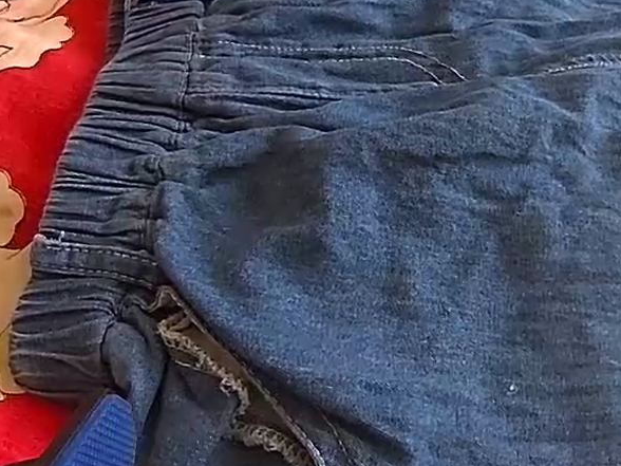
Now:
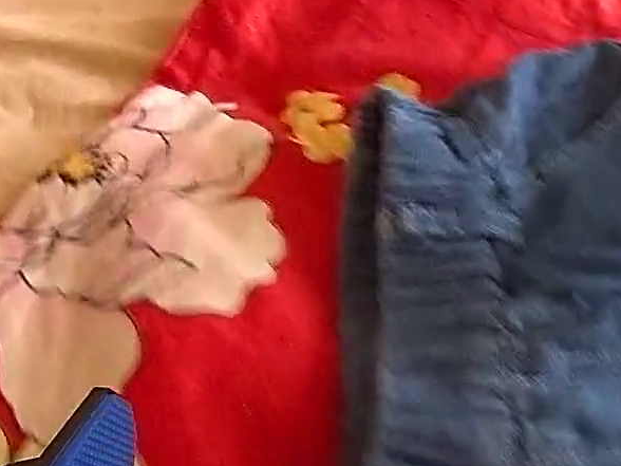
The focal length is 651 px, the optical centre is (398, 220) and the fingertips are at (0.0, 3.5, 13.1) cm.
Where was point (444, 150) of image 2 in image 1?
out of view
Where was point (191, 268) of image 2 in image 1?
[9, 50]
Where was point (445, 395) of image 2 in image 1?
[142, 65]
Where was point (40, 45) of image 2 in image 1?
out of view
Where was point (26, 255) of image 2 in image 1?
out of view
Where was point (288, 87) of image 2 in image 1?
out of view
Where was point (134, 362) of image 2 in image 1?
out of view
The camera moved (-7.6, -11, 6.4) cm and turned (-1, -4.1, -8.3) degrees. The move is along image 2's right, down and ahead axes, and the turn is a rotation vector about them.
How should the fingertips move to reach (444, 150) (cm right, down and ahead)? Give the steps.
In image 1: out of view, so can't triangulate
Estimated depth ≈ 19.3 cm
Right of the camera = (x − centre x) × depth / focal length = (444 − 398) × 19.3 / 651 = 1.4 cm
Down from the camera = (y − centre y) × depth / focal length = (150 − 220) × 19.3 / 651 = -2.1 cm
Offset = (right, down, depth) − fingertips = (1.4, -2.1, 19.3) − (0.0, 3.5, 13.1) = (1.4, -5.6, 6.2) cm
Between the fingers? no
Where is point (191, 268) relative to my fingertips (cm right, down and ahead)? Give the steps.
In image 1: (9, 50)
Lens distortion: too large to triangulate
Estimated depth ≈ 17.5 cm
Right of the camera ≈ -5.8 cm
Down from the camera ≈ 1.4 cm
Offset = (right, down, depth) − fingertips = (-5.8, 1.4, 17.5) − (0.0, 3.5, 13.1) = (-5.8, -2.1, 4.4) cm
Between the fingers? no
